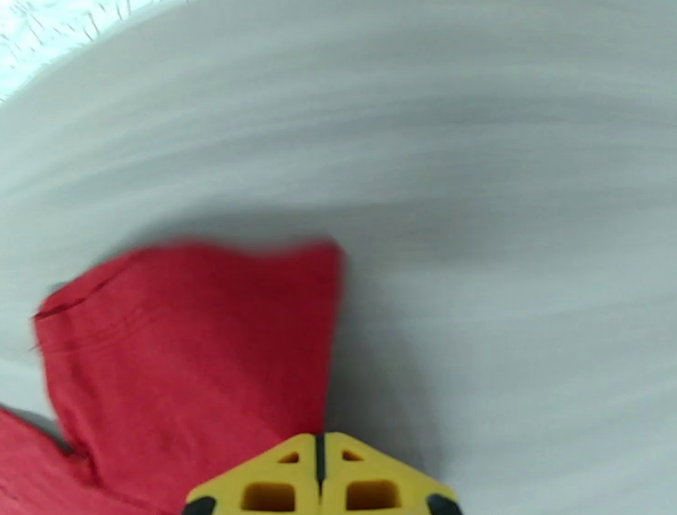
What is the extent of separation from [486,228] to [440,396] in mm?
65

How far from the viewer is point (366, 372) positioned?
0.142 metres

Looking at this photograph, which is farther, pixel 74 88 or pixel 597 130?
pixel 74 88

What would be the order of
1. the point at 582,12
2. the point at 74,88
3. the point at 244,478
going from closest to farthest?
the point at 244,478
the point at 582,12
the point at 74,88

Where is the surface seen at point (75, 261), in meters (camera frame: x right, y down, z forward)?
(-0.137, 0.002, 0.166)

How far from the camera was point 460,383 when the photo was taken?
0.445ft

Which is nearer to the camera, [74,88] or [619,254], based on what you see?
[619,254]

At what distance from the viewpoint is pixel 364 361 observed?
14.2 centimetres

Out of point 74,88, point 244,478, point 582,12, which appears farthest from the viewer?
point 74,88

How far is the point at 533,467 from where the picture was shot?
131 mm

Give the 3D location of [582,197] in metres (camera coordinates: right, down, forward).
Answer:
(0.094, -0.023, 0.124)

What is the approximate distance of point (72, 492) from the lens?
173 mm

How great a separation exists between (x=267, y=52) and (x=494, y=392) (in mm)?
164

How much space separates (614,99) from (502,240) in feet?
0.275

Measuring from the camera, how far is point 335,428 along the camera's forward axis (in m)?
0.145

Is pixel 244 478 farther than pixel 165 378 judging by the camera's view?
No

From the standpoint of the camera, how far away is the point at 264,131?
0.473 ft

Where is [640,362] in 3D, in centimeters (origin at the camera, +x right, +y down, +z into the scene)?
(13.2, 4.5, 12.0)

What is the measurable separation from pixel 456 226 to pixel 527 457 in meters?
0.103

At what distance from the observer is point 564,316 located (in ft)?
0.417

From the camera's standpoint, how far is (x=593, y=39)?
0.383 feet

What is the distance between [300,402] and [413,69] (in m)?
0.131

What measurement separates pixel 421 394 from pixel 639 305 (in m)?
0.101
